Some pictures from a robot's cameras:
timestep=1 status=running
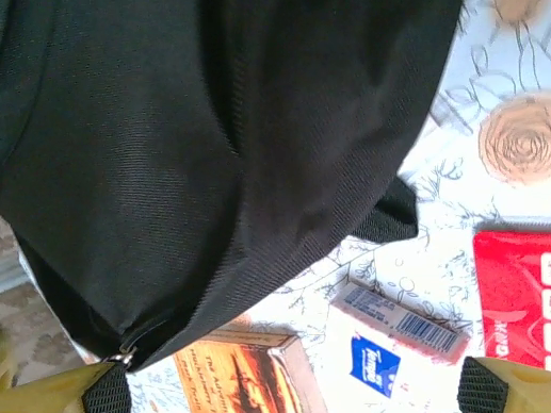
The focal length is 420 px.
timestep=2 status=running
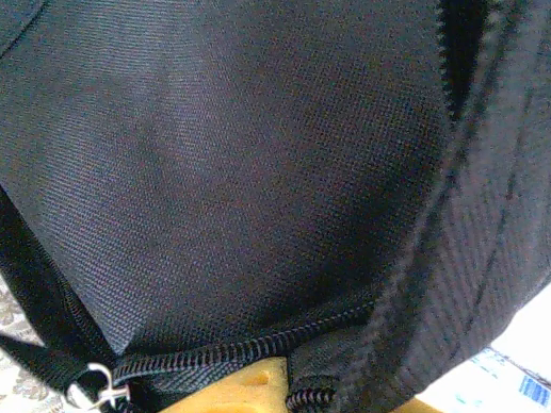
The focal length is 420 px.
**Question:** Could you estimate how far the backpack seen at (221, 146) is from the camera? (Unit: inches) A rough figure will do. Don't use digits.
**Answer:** five inches

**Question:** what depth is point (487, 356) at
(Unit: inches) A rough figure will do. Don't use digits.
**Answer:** eight inches

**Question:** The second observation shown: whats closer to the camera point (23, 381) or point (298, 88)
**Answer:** point (298, 88)

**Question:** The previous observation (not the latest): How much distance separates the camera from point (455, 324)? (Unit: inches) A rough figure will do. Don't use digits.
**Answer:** nine inches

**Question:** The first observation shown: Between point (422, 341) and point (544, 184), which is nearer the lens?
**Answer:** point (544, 184)

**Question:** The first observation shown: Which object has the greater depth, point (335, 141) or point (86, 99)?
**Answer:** point (86, 99)

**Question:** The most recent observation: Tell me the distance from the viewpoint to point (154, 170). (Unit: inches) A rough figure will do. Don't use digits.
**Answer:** five inches

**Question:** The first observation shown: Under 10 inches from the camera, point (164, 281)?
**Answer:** yes

